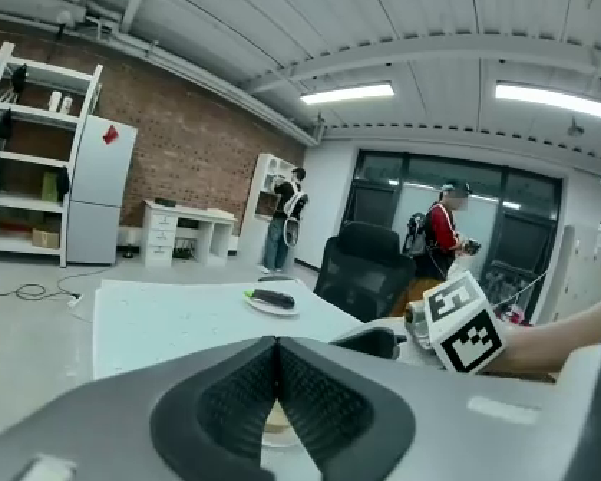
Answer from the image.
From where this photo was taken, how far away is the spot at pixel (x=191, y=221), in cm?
~292 centimeters
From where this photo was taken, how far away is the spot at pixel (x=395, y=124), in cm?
~323 centimeters
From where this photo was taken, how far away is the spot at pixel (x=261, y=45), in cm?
~194 centimeters
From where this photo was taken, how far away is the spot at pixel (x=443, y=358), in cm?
~17 centimeters
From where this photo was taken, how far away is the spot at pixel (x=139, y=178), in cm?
~225 centimeters
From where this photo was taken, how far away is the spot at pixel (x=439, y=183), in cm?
~328 centimeters
